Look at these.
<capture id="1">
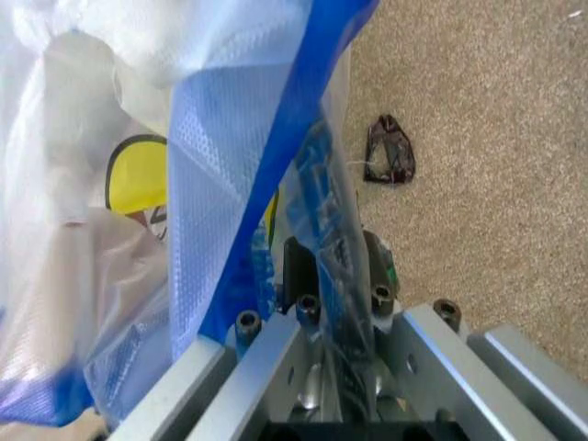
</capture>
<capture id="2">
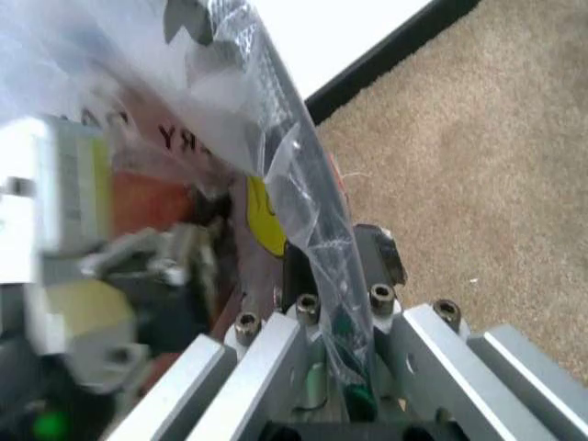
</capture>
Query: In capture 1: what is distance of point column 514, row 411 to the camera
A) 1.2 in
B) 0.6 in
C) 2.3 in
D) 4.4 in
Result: C
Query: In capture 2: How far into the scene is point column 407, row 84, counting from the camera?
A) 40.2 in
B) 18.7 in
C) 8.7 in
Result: B
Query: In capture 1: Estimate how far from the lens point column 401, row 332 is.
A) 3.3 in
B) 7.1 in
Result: A
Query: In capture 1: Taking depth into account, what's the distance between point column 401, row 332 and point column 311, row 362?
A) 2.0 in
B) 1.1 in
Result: B
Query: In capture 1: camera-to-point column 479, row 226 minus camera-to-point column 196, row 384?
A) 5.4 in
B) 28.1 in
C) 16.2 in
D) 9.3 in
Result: D
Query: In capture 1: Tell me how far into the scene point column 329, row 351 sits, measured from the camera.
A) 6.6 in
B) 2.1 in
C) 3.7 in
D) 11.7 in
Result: C
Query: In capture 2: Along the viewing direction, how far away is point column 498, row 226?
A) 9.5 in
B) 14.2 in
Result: B
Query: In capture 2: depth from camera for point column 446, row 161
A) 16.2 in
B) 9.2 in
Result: A
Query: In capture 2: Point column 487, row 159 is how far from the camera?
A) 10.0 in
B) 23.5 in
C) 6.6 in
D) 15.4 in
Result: D
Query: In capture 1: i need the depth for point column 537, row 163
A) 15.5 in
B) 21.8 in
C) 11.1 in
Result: C
